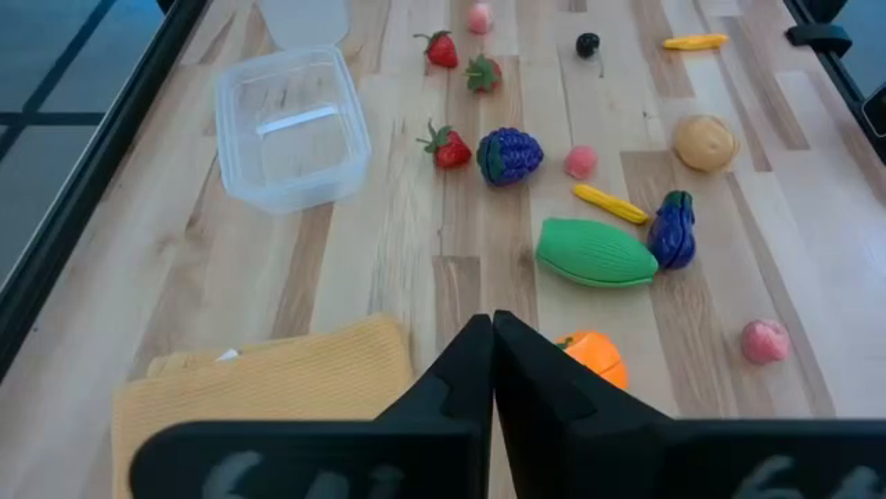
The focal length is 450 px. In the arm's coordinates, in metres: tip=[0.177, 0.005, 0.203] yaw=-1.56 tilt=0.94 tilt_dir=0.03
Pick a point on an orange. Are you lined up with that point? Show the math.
Orange: pixel (589, 345)
Spot straight below the gripper: (473, 469)
Offset right in the picture ≈ 0.075 m
Offset up in the picture ≈ 0.064 m
Picture right, in the arm's axes = (cos(yaw), sin(yaw)) = (cos(-1.56), sin(-1.56)) = (0.011, -1.000)
Picture up, in the arm's axes = (-sin(yaw), cos(yaw)) = (1.000, 0.011)
Move = offset right · picture right + offset up · picture up = 0.075 · (0.011, -1.000) + 0.064 · (1.000, 0.011) = (0.065, -0.074) m
Goal = tip + move = (0.177, 0.005) + (0.065, -0.074) = (0.242, -0.069) m
Distance to move = √(0.065² + (-0.074)²) = 0.098 m
Lined up (within 0.02 m)? 0.098 ≥ 0.02, so no
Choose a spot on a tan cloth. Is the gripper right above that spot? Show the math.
Tan cloth: pixel (319, 376)
Spot straight below the gripper: (473, 469)
Offset right in the picture ≈ -0.099 m
Offset up in the picture ≈ 0.050 m
Picture right, in the arm's axes = (cos(yaw), sin(yaw)) = (cos(-1.56), sin(-1.56)) = (0.011, -1.000)
Picture up, in the arm's axes = (-sin(yaw), cos(yaw)) = (1.000, 0.011)
Move = offset right · picture right + offset up · picture up = -0.099 · (0.011, -1.000) + 0.050 · (1.000, 0.011) = (0.049, 0.100) m
Goal = tip + move = (0.177, 0.005) + (0.049, 0.100) = (0.226, 0.105) m
Distance to move = √(0.049² + 0.100²) = 0.111 m
Lined up (within 0.02 m)? 0.111 ≥ 0.02, so no
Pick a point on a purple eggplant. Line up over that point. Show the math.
Purple eggplant: pixel (669, 241)
Spot straight below the gripper: (473, 469)
Offset right in the picture ≈ 0.152 m
Offset up in the picture ≈ 0.149 m
Picture right, in the arm's axes = (cos(yaw), sin(yaw)) = (cos(-1.56), sin(-1.56)) = (0.011, -1.000)
Picture up, in the arm's axes = (-sin(yaw), cos(yaw)) = (1.000, 0.011)
Move = offset right · picture right + offset up · picture up = 0.152 · (0.011, -1.000) + 0.149 · (1.000, 0.011) = (0.151, -0.150) m
Goal = tip + move = (0.177, 0.005) + (0.151, -0.150) = (0.328, -0.145) m
Distance to move = √(0.151² + (-0.150)²) = 0.213 m
Lined up to begin with (within 0.02 m)? 0.213 ≥ 0.02, so no
